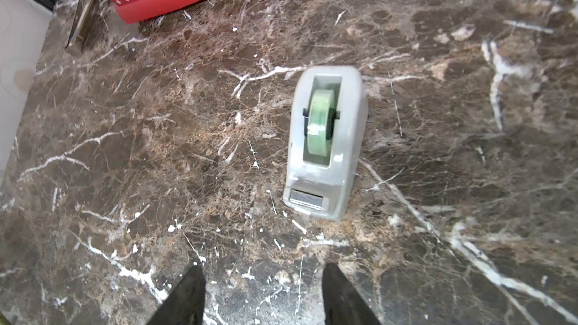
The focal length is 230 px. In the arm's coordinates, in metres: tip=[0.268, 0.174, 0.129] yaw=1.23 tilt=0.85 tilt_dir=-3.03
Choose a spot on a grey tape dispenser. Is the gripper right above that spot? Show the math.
Grey tape dispenser: pixel (325, 141)
Where the gripper would land: (327, 245)
Offset right in the picture ≈ 0.014 m
Offset up in the picture ≈ 0.074 m
Picture right, in the arm's axes = (cos(yaw), sin(yaw)) = (cos(1.23), sin(1.23)) = (0.334, 0.942)
Picture up, in the arm's axes = (-sin(yaw), cos(yaw)) = (-0.942, 0.334)
Move = offset right × picture right + offset up × picture up = 0.014 × (0.334, 0.942) + 0.074 × (-0.942, 0.334) = (-0.065, 0.038) m
Target = tip + move = (0.268, 0.174) + (-0.065, 0.038) = (0.203, 0.212) m
Distance to move = √((-0.065)² + 0.038²) = 0.075 m
Lined up (within 0.02 m)? 0.075 ≥ 0.02, so no
